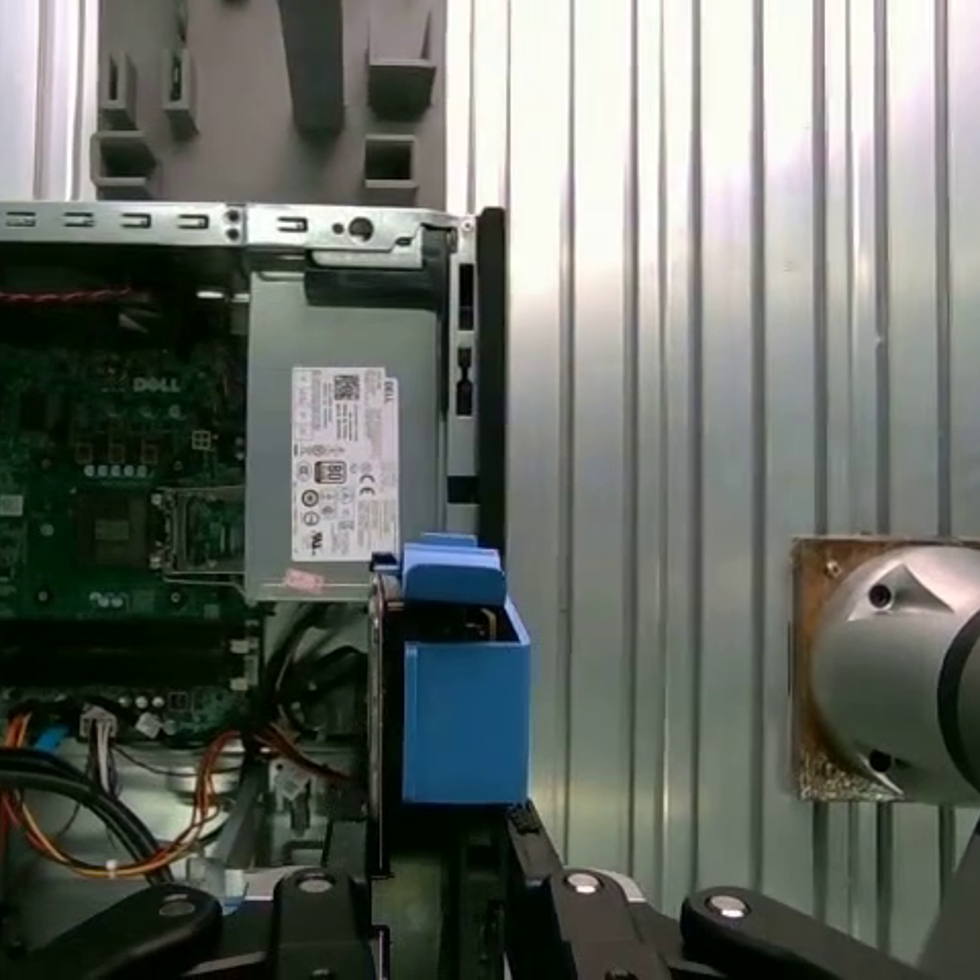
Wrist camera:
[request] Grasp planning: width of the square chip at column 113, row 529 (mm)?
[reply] 40
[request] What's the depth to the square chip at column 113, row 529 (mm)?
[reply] 457
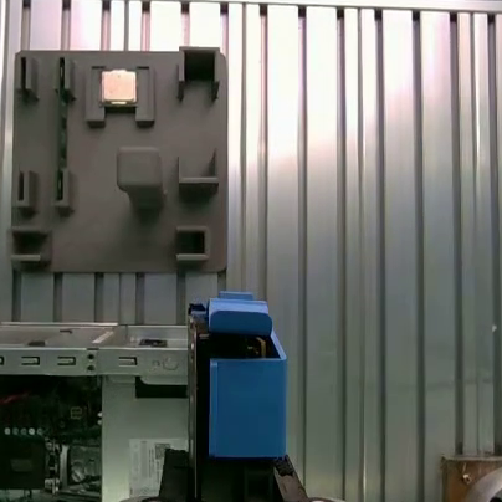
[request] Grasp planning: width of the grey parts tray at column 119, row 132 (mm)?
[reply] 205
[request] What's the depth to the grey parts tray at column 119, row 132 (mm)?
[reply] 474
